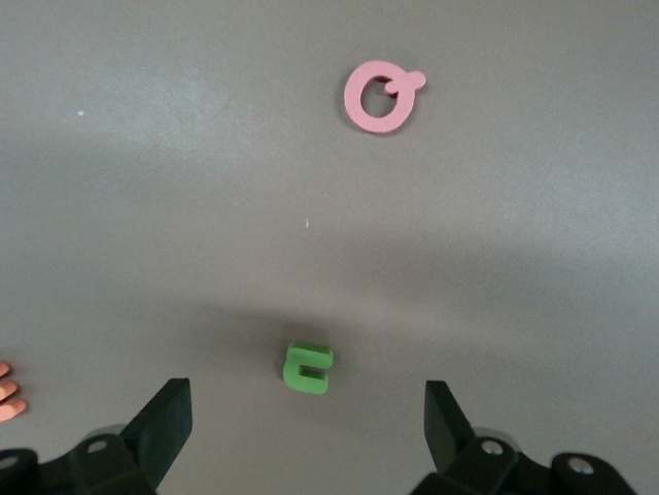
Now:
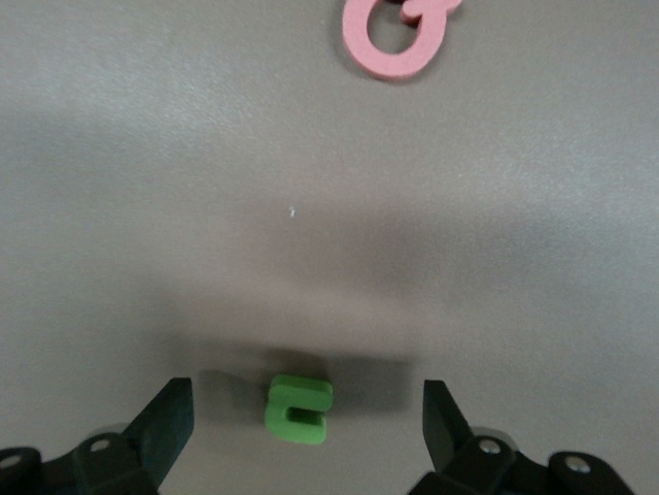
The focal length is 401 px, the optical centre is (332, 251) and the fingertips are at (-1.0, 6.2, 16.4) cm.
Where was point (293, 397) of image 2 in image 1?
[304, 357]
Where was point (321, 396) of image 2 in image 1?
[324, 357]
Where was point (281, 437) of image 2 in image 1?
[294, 387]
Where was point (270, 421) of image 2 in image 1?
[286, 375]
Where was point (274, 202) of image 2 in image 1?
[293, 216]
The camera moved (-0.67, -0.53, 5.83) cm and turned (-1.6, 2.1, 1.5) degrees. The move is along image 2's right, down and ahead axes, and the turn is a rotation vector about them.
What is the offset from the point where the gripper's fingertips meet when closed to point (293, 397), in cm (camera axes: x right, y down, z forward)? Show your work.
Match in image 1: (304, 357)
Lens distortion: small
Without the rotation = (304, 357) rotated by (1.6, -2.1, -1.5) degrees = (292, 346)
Parallax in y = 346 − 397 = -51 px
Pixels from centre = 346 − 251 = 95 px
Depth = (focal length × move down − pixels from centre × move ahead) ÷ parallax = (401 × (-0.53) − 95 × 5.83) ÷ (-51) = (-212.53 − 553.85) ÷ (-51) = -766.38 ÷ (-51) = 15.0 cm
Right of the camera = (x − centre x) × depth ÷ focal length = (293 − 332) × 15.0 ÷ 401 = -1.5 cm
Down from the camera = (y − centre y) × depth ÷ focal length = (397 − 251) × 15.0 ÷ 401 = 5.5 cm
From the fingertips = (right, down, depth) − fingertips = (-1.5, 5.5, 15.0) − (-1.0, 6.2, 16.4) = (-0.5, -0.7, -1.4) cm
Is that point where the fingertips would close? yes
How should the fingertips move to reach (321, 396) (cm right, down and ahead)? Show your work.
Match in image 1: (324, 357)
Lens distortion: small
Without the rotation = (324, 357) rotated by (1.6, -2.1, -1.5) degrees = (312, 346)
Parallax in y = 346 − 396 = -50 px
Pixels from centre = 346 − 251 = 95 px
Depth = (focal length × move down − pixels from centre × move ahead) ÷ parallax = (401 × (-0.53) − 95 × 5.83) ÷ (-50) = (-212.53 − 553.85) ÷ (-50) = -766.38 ÷ (-50) = 15.3 cm
Right of the camera = (x − centre x) × depth ÷ focal length = (321 − 332) × 15.3 ÷ 401 = -0.4 cm
Down from the camera = (y − centre y) × depth ÷ focal length = (396 − 251) × 15.3 ÷ 401 = 5.5 cm
From the fingertips = (right, down, depth) − fingertips = (-0.4, 5.5, 15.3) − (-1.0, 6.2, 16.4) = (0.6, -0.7, -1.1) cm
Is that point where the fingertips would close? yes
